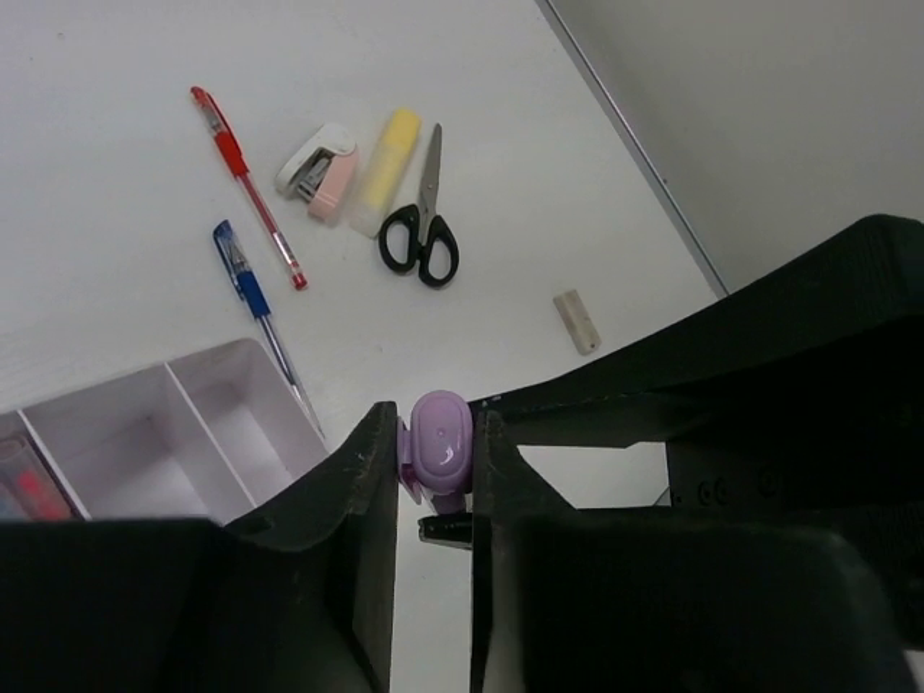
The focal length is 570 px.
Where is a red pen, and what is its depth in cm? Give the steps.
Position in the image: (225, 143)
Endpoints: (198, 87), (301, 289)
Span in the image = sqrt((301 - 198)**2 + (289 - 87)**2) = 227 px
Actual span ~ 14.9 cm
Depth = focal length * actual span / span in the image = 570 * 14.9 / 227 = 37.4 cm
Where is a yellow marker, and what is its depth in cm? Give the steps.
Position in the image: (393, 152)
Endpoints: (368, 165), (400, 178)
Span in the image = sqrt((400 - 368)**2 + (178 - 165)**2) = 35 px
Actual span ~ 2.5 cm
Depth = focal length * actual span / span in the image = 570 * 2.5 / 35 = 40.7 cm
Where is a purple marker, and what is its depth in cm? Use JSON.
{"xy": [435, 451], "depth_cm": 12.6}
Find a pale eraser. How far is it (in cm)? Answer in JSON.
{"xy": [569, 303], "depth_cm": 47.8}
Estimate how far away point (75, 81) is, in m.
0.330
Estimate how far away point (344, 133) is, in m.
0.390
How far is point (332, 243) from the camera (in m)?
0.387
